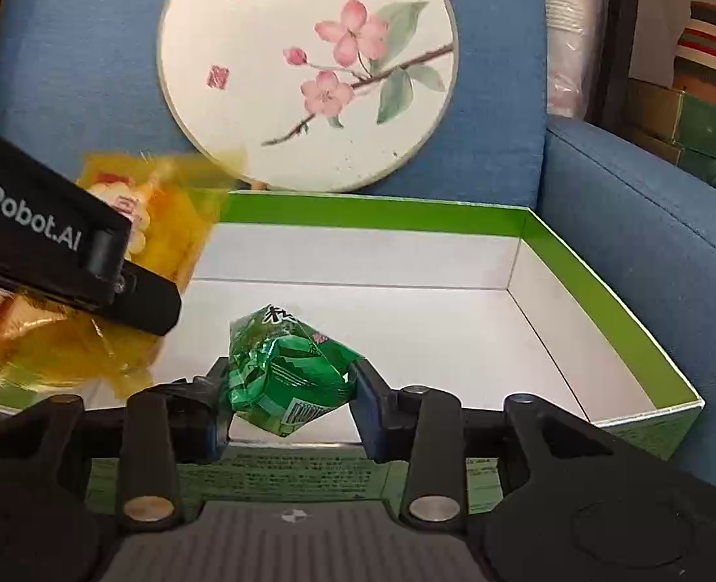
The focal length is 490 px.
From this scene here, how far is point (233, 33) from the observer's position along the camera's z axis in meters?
0.283

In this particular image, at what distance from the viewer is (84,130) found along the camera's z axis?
0.307 meters

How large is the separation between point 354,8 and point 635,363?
10.46 inches

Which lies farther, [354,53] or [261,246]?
[261,246]

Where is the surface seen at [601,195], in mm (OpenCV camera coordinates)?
(157, -57, 282)

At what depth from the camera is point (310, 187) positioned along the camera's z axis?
12.73 inches

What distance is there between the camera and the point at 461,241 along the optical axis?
342mm

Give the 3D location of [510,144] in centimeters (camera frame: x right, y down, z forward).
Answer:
(11.5, -10.5, 33.8)

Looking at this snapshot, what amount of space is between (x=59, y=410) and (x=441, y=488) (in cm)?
6.7

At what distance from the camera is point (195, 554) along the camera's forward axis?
1.92 inches

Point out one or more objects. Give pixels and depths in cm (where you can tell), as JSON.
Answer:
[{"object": "yellow packet", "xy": [155, 229]}, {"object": "small green candy packet", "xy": [286, 373], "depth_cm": 12.4}]

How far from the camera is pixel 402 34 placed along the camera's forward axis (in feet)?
0.933

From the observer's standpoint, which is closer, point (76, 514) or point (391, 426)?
point (76, 514)

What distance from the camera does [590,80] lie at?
0.398 meters

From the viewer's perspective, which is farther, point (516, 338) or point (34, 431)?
point (516, 338)

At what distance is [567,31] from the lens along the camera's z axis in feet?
1.168

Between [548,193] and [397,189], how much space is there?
118 millimetres

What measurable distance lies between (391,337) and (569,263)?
0.395 ft
